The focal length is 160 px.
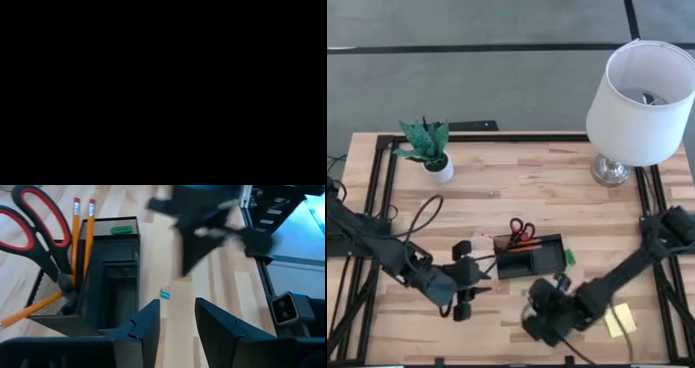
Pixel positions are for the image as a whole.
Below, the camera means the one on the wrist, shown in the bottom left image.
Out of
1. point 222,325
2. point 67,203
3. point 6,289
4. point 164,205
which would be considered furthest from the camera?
point 67,203

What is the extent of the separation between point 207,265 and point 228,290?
66 millimetres

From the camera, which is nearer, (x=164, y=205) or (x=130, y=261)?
(x=164, y=205)

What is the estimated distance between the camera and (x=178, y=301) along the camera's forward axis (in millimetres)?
290

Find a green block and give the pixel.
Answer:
[122,231]

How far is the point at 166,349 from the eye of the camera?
0.247 meters

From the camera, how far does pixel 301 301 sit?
0.248 m

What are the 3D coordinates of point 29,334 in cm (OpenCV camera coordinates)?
(-20.0, 8.5, 24.2)

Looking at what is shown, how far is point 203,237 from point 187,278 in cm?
11.5

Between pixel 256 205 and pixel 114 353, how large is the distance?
2.211 feet

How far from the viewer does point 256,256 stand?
358 mm

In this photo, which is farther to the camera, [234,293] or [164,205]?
[234,293]

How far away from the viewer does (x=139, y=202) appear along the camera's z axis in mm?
430

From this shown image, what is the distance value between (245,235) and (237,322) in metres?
0.142

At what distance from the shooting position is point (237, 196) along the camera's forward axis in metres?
0.208

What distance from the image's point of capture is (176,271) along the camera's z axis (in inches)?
12.74

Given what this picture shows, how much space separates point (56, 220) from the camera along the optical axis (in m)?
0.370

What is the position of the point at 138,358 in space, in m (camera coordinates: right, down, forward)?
(-0.008, 0.026, 0.053)
